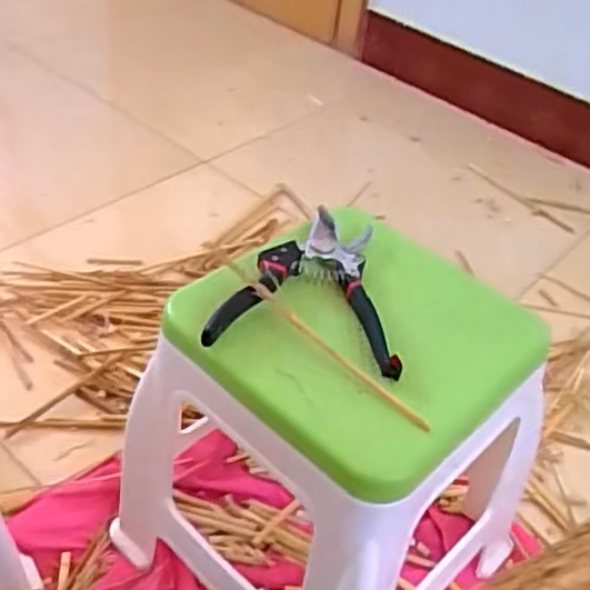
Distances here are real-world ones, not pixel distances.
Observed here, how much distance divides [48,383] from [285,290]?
46.3cm

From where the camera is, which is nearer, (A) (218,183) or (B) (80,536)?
(B) (80,536)

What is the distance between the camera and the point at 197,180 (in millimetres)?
1301

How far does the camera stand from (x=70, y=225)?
3.919 ft

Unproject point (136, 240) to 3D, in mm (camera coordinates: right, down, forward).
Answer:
(-253, -87, 1191)

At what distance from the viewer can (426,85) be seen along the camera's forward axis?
5.156ft

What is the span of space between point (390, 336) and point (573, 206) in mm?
910

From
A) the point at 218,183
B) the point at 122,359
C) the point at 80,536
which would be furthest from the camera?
the point at 218,183

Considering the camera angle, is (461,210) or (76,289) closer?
(76,289)

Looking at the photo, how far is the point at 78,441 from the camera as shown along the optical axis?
869mm

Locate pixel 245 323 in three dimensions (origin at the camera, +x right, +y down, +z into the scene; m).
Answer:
(-0.038, 0.022, 0.562)

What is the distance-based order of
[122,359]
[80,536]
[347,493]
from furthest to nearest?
[122,359] → [80,536] → [347,493]

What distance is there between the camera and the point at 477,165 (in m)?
1.404

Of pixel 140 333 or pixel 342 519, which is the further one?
pixel 140 333

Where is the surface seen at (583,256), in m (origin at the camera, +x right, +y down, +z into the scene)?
(0.483, -0.065, 1.224)

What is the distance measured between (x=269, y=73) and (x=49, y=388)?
947mm

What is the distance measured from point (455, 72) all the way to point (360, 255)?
1003 mm

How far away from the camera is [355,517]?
1.585 ft

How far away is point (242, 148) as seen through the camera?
1.373 metres

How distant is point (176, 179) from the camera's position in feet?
4.262

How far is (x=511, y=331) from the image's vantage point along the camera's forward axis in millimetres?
583

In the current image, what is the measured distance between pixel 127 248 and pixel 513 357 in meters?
0.756

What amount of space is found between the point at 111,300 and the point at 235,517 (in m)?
0.389
